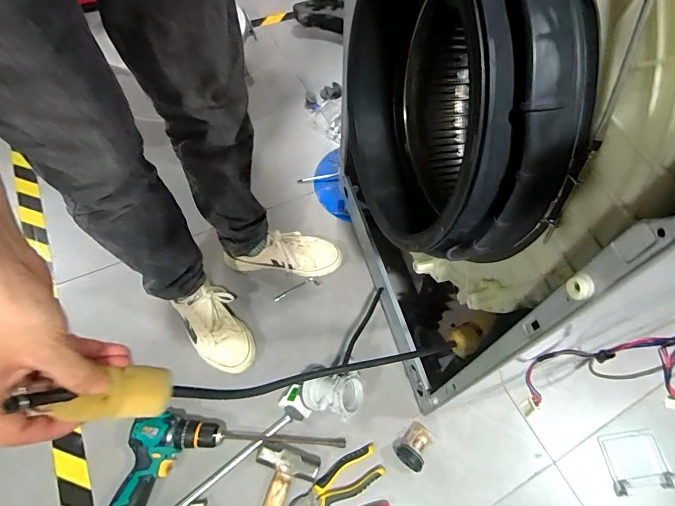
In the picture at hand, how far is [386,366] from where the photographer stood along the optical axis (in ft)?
2.698

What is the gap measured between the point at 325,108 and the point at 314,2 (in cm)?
44.6

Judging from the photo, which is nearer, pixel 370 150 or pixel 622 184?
pixel 622 184

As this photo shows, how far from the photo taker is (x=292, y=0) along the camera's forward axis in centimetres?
176.7

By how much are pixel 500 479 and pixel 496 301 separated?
1.510 feet

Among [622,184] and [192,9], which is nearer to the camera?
[622,184]

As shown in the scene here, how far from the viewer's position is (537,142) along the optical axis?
11.99 inches

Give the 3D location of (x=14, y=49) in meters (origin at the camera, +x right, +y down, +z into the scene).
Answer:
(-0.302, -0.191, 0.387)

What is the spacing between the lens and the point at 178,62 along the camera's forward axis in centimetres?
52.2

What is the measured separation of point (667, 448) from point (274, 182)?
1.055m

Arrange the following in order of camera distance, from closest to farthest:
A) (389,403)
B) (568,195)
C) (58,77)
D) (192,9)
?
(568,195) < (58,77) < (192,9) < (389,403)

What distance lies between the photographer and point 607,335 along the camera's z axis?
0.379 m

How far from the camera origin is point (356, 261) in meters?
0.938

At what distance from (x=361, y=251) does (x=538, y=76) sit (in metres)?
0.673

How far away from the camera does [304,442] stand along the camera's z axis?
0.731 meters

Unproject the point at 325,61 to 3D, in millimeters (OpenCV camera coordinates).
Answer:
(-33, -638, 1292)

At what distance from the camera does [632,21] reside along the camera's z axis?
0.269 meters

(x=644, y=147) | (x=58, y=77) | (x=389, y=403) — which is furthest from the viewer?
(x=389, y=403)

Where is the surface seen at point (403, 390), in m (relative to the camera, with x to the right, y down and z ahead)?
(0.140, 0.284, 0.789)

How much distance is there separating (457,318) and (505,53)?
0.638 meters

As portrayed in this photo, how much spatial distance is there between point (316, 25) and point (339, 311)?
3.666ft

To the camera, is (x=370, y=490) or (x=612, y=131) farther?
(x=370, y=490)

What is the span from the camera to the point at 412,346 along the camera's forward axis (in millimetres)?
733
